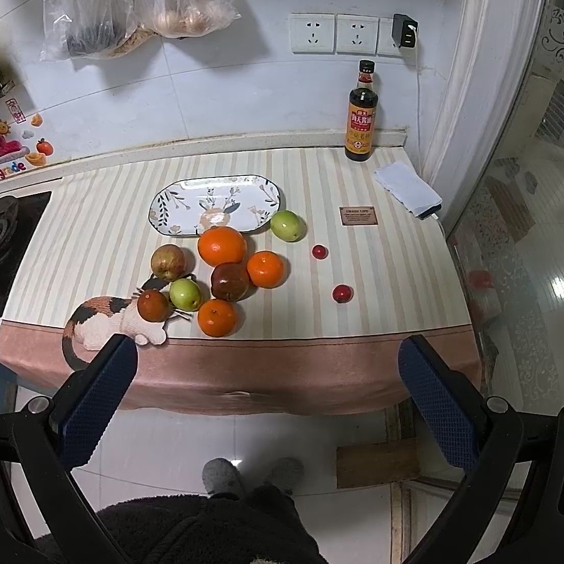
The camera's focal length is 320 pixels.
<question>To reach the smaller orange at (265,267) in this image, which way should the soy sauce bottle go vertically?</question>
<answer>down</answer>
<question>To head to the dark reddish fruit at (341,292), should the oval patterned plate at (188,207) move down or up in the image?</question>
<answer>down</answer>
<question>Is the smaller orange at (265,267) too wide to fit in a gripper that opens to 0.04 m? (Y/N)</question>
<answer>Y</answer>
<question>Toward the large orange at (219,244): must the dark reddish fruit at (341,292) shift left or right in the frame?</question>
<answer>left</answer>
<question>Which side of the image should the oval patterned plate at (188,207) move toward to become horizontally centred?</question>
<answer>right</answer>
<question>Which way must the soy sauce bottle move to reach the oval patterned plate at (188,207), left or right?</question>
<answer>left</answer>
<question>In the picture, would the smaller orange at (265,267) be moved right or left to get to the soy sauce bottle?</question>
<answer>right</answer>
